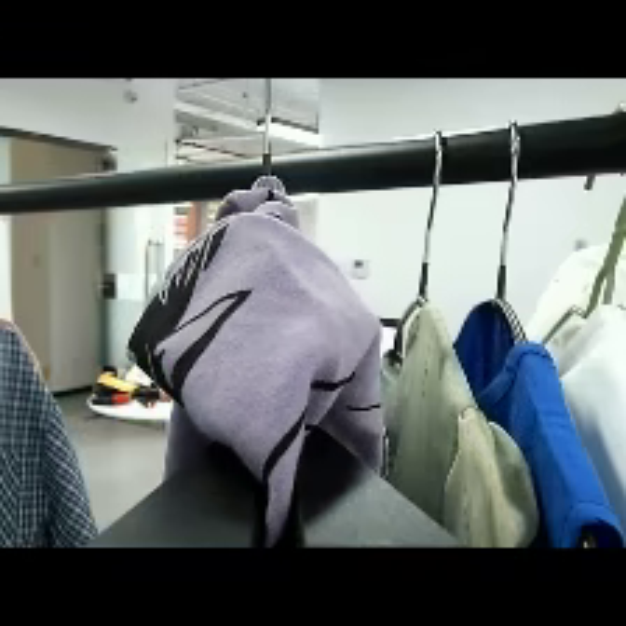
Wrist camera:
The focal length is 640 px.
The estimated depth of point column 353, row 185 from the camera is 43.5 centimeters.
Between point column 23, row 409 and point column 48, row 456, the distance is 8.0 centimeters.
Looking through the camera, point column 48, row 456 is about 92.7 centimeters away.
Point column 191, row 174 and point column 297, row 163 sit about 11.7 centimeters from each other.
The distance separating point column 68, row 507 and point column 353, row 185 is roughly 70.9 centimeters.
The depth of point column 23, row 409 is 90.3 centimeters.
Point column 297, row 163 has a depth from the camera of 45.1 centimeters.
